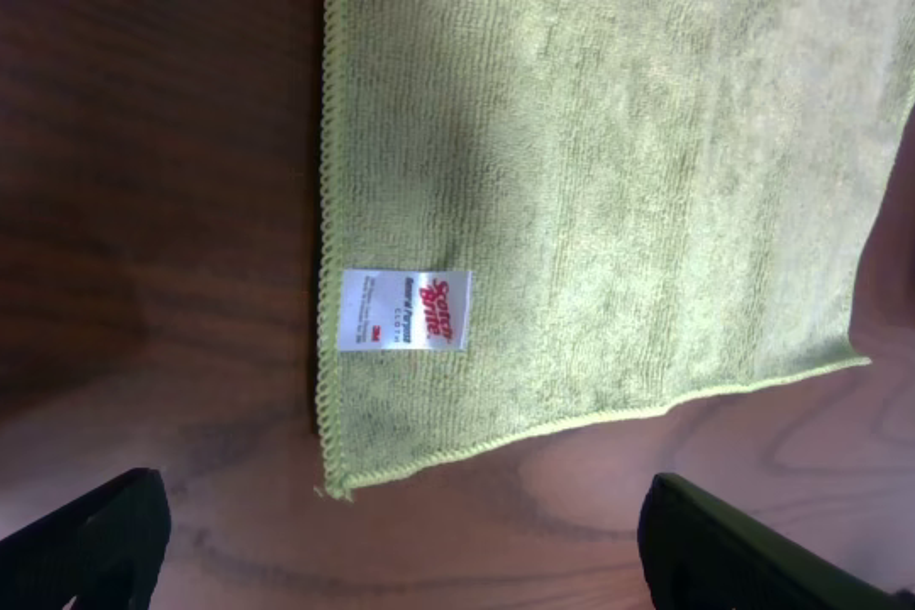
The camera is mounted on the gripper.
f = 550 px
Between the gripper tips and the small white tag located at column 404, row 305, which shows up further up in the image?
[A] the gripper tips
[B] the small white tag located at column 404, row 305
[B]
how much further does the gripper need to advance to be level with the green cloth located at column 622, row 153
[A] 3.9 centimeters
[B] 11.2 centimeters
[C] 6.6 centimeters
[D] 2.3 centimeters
[B]
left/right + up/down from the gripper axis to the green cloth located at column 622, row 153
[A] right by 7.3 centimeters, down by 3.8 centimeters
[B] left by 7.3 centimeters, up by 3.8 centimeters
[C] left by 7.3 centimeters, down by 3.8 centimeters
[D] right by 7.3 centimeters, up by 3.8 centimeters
[D]
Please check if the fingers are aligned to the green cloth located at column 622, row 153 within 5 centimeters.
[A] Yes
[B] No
[B]
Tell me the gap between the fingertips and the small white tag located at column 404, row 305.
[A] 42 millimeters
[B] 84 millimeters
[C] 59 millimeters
[C]
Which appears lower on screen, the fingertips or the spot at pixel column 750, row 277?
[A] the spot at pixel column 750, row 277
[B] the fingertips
[B]
